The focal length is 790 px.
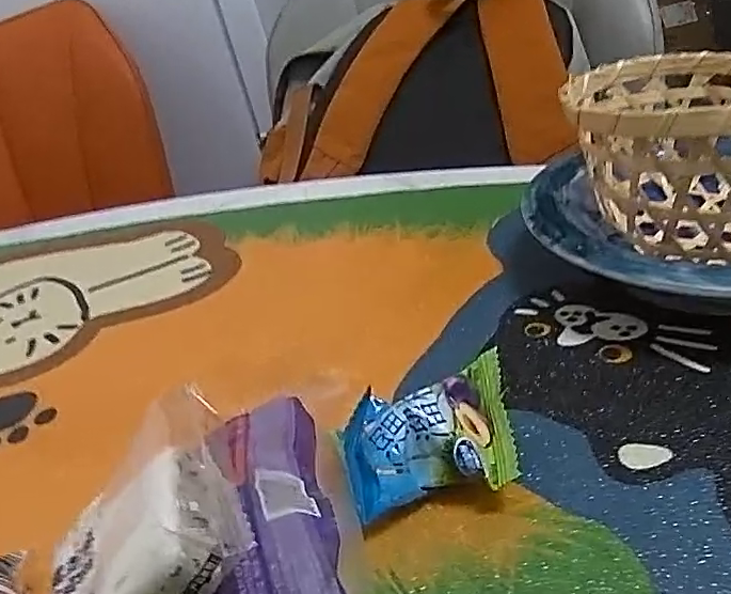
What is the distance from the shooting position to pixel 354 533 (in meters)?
0.209

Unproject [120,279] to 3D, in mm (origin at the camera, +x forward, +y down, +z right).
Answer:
(441, -12, -139)

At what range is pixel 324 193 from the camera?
48.1 centimetres

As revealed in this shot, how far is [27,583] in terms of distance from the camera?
0.236 m

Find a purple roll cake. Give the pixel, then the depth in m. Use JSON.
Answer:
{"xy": [285, 592], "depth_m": 0.175}

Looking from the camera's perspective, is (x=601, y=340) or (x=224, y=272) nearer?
(x=601, y=340)

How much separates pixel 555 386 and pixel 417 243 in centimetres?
13.9

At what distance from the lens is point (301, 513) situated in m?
0.197

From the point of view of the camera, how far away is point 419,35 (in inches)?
30.03

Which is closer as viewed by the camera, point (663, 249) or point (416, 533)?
point (416, 533)

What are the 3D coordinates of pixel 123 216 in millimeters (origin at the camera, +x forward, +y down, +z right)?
(542, -60, -167)

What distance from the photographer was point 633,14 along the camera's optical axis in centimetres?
67.4

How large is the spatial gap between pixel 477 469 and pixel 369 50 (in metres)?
0.632

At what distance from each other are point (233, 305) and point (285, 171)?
426 millimetres

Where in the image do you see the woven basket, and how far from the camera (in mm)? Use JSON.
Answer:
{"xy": [699, 154], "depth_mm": 257}

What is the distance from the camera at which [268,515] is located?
19.4 cm

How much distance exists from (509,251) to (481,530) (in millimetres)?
175

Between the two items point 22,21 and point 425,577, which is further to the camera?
point 22,21

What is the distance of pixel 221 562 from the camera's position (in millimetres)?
180
